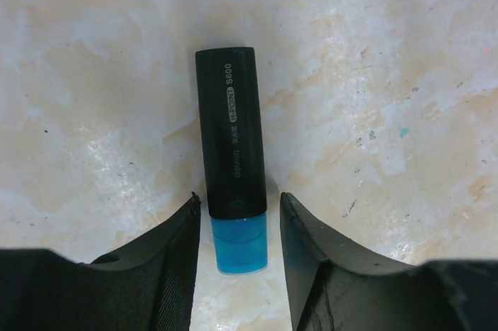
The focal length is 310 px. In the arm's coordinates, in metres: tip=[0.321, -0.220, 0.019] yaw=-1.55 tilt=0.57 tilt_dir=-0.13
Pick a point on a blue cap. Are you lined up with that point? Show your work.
Blue cap: pixel (240, 234)
Where the gripper would land: (242, 200)
Gap right in the image ≈ -0.001 m
Gap up in the image ≈ -0.011 m
Image right, in the arm's axes = (cos(yaw), sin(yaw)) = (cos(-1.55), sin(-1.55)) = (0.021, -1.000)
Image up, in the arm's axes = (-sin(yaw), cos(yaw)) = (1.000, 0.021)
Move = gap right × image right + gap up × image up = -0.001 × (0.021, -1.000) + (-0.011) × (1.000, 0.021) = (-0.011, 0.001) m
Goal = tip + move = (0.321, -0.220) + (-0.011, 0.001) = (0.310, -0.219) m
Length of the move = √((-0.011)² + 0.001²) = 0.011 m
Lined up (within 0.02 m)? 0.011 < 0.02, so yes
